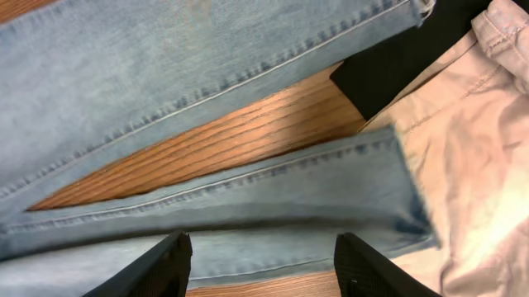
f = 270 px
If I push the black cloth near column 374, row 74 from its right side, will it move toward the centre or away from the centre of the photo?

toward the centre

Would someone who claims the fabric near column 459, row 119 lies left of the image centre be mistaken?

yes

